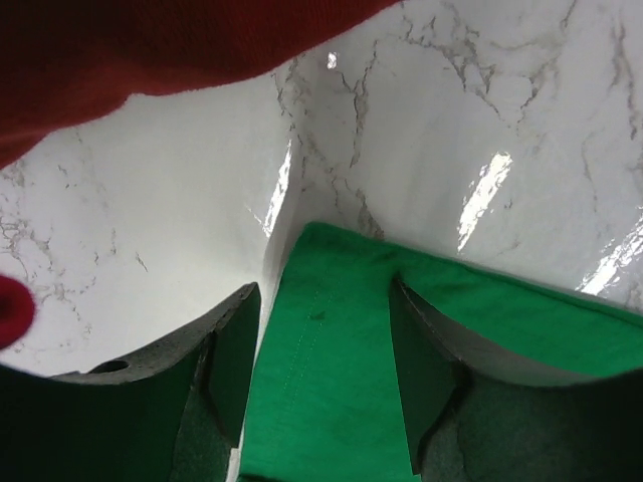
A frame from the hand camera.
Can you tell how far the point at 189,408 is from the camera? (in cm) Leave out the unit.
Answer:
7.7
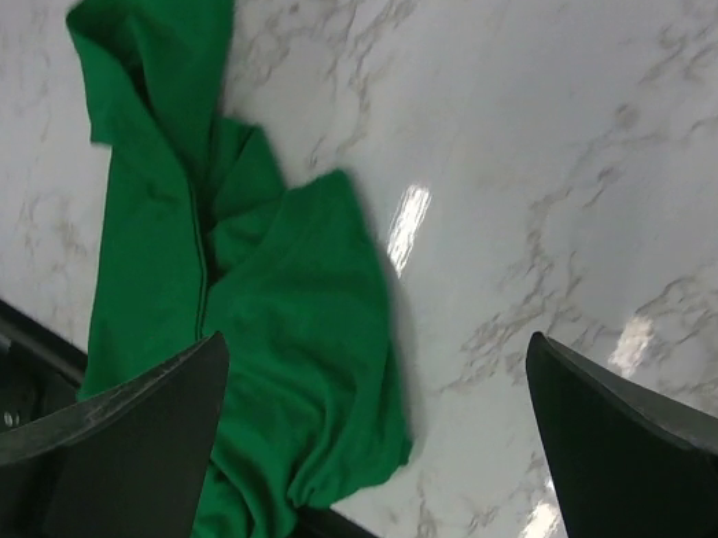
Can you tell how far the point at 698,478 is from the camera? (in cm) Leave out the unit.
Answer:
6.7
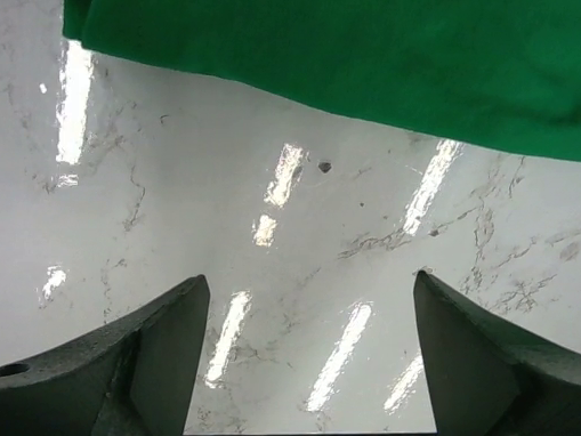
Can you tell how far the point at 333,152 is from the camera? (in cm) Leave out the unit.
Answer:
18.5
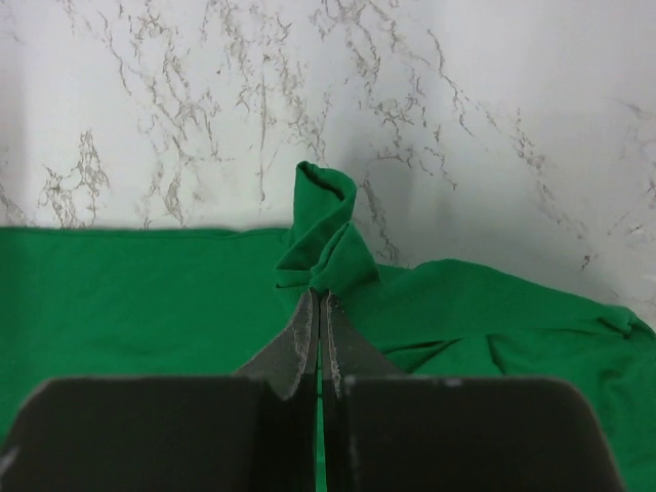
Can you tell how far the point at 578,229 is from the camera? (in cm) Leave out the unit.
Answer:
22.8
